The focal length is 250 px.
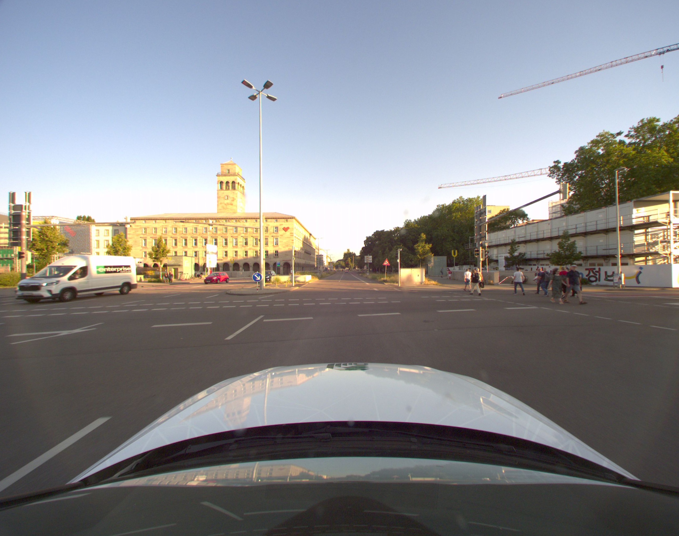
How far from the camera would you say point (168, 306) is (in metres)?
11.9

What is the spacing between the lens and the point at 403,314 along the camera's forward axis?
28.7 ft

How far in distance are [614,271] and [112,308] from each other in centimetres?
4138

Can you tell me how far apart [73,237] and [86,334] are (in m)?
42.5

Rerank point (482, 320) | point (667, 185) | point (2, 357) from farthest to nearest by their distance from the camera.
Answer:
1. point (667, 185)
2. point (482, 320)
3. point (2, 357)

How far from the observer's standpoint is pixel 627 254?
2599 centimetres

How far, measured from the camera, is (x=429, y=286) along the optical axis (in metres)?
25.2

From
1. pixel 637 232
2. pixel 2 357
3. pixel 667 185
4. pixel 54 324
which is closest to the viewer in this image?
pixel 2 357

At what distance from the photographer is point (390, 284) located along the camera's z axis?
27835mm

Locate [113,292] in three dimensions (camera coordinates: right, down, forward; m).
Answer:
(-15.46, 1.75, 17.03)

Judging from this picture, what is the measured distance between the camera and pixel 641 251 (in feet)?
85.7

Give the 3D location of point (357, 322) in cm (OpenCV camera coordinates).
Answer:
(40, 165, 764)

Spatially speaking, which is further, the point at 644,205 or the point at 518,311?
the point at 644,205

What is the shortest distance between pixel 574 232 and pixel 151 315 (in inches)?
1728

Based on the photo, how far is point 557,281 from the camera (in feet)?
39.0

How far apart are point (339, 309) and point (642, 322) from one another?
908 centimetres

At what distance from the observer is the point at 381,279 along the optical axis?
3592 centimetres

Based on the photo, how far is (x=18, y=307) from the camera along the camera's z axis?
13238mm

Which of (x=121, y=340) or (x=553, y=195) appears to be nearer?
(x=121, y=340)

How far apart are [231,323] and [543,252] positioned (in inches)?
1758

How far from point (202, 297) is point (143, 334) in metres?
10.1

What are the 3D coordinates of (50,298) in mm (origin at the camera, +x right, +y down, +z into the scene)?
(-15863, 1693, 13729)

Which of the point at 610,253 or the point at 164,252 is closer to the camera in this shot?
the point at 610,253
